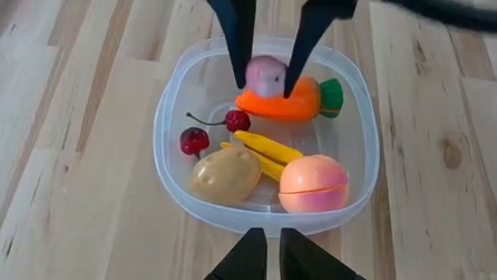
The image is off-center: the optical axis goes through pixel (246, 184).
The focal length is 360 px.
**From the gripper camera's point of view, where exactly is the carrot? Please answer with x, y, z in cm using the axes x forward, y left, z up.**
30.5, -5.9, 7.3

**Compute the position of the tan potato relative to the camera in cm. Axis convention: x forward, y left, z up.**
27.2, 1.6, 0.4

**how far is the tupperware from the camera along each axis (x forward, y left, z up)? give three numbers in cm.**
35.0, 4.2, 9.0

